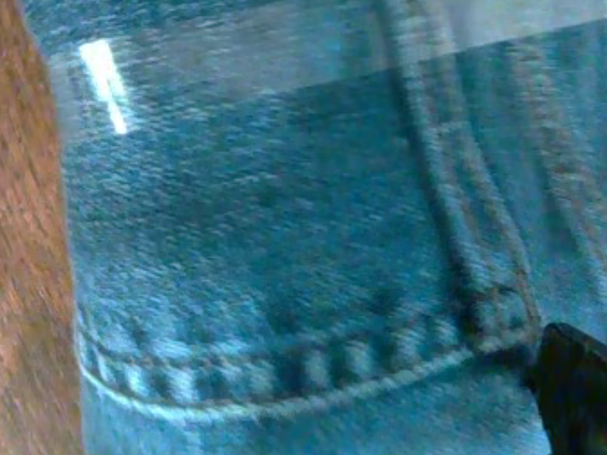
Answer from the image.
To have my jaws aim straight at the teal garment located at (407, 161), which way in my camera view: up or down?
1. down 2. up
2.
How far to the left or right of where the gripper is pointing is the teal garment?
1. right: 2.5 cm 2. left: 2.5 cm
1.
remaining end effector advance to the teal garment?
1.0 cm.
